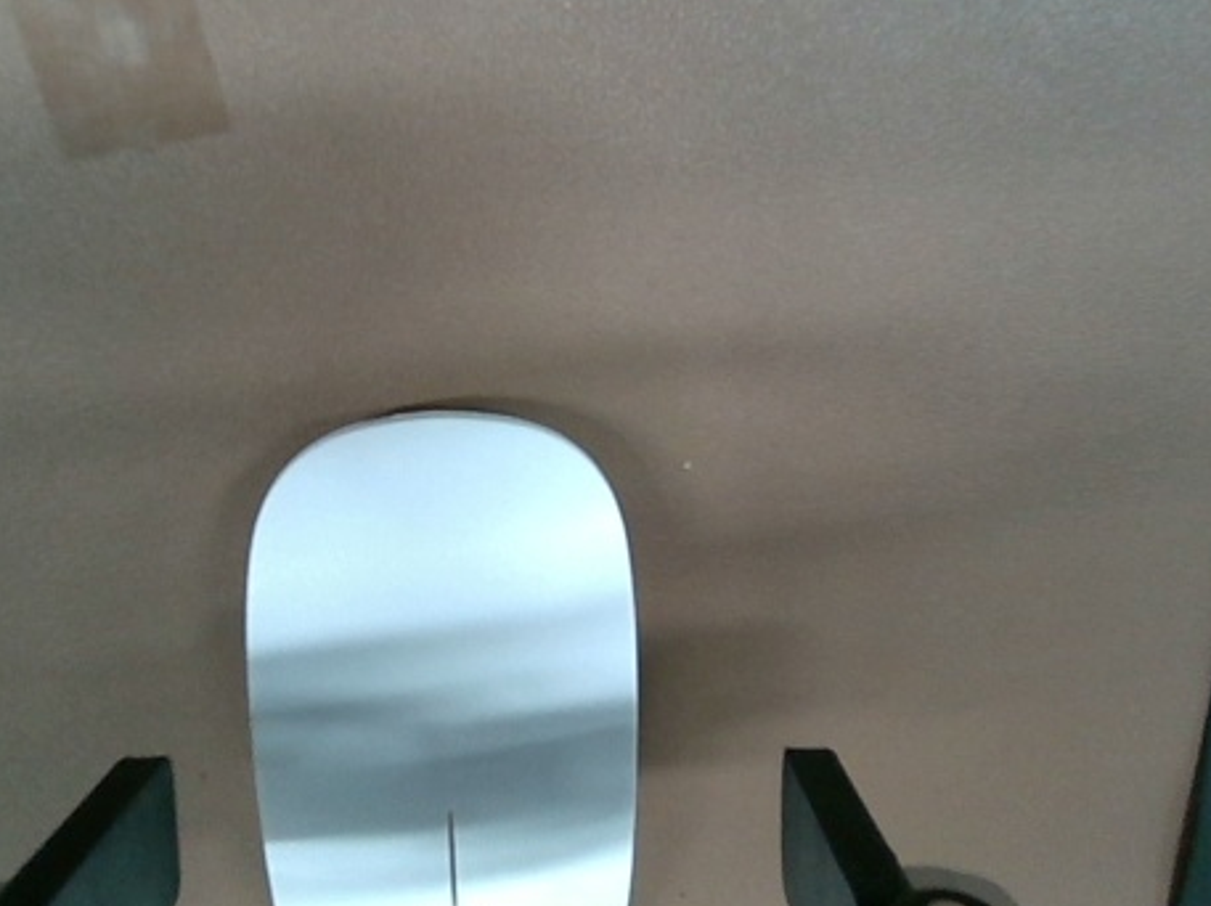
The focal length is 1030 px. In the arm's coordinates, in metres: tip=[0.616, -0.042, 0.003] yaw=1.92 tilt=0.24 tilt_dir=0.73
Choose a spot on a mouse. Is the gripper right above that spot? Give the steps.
Mouse: at (449, 705)
Where the gripper would land: (484, 773)
Gap right in the image ≈ -0.005 m
Gap up in the image ≈ 0.016 m
Image right, in the arm's axes = (cos(yaw), sin(yaw)) = (cos(1.92), sin(1.92)) = (-0.342, 0.940)
Image up, in the arm's axes = (-sin(yaw), cos(yaw)) = (-0.940, -0.342)
Move = gap right × image right + gap up × image up = -0.005 × (-0.342, 0.940) + 0.016 × (-0.940, -0.342) = (-0.013, -0.010) m
Target = tip + move = (0.616, -0.042) + (-0.013, -0.010) = (0.603, -0.052) m
Length of the move = √((-0.013)² + (-0.010)²) = 0.016 m
Lined up (within 0.02 m)? 0.016 < 0.02, so yes
